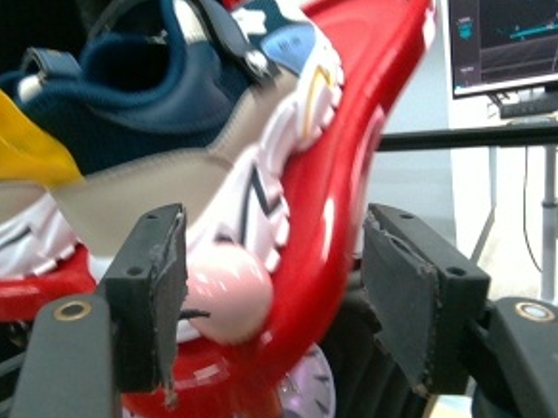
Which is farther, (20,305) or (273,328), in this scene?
(20,305)

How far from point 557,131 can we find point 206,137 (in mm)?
921

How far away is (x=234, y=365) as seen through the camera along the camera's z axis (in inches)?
5.48

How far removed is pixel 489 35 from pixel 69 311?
1.588 m

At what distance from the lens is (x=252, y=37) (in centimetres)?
21.2

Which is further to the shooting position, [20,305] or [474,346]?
[20,305]

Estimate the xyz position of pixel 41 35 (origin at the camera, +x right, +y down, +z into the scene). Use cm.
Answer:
(-69.5, -50.8, 115.3)

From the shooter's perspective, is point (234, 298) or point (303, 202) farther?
point (303, 202)

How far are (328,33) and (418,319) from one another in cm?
25.3

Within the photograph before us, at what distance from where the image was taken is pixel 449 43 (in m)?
1.425

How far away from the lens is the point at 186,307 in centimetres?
12.9

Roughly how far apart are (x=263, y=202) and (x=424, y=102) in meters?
1.503

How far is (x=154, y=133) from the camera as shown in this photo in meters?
0.139

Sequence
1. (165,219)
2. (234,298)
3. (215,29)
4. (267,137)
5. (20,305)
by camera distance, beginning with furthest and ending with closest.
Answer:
(20,305)
(267,137)
(215,29)
(234,298)
(165,219)

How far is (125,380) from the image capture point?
7.3 centimetres

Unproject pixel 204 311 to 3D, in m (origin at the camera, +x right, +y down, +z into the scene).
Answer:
(-0.024, 0.032, 0.129)

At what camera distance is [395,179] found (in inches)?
66.89

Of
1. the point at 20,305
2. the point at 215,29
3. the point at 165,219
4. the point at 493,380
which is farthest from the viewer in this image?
the point at 20,305

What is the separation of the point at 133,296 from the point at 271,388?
0.092 m

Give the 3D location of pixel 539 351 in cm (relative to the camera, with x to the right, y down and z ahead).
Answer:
(3.5, 1.9, 5.9)

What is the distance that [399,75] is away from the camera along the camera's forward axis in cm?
22.5

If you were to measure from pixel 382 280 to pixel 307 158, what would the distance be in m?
0.122

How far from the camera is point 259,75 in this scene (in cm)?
17.5
